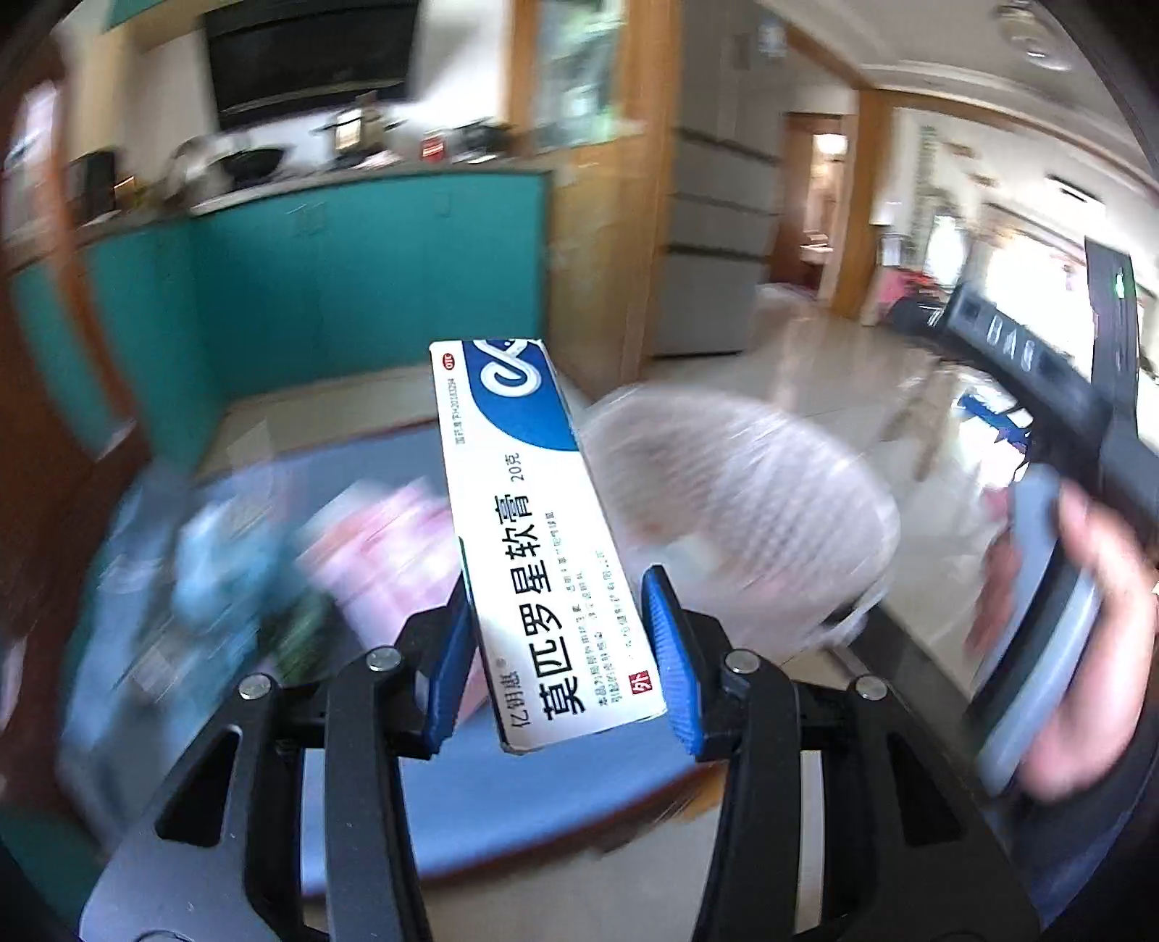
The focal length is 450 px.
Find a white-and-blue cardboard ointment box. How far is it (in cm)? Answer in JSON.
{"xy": [532, 535], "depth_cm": 11.3}
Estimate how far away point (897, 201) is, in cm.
269.8
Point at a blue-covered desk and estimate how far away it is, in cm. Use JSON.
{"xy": [506, 789], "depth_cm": 17.4}
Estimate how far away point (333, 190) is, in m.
1.101
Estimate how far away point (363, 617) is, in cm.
19.1
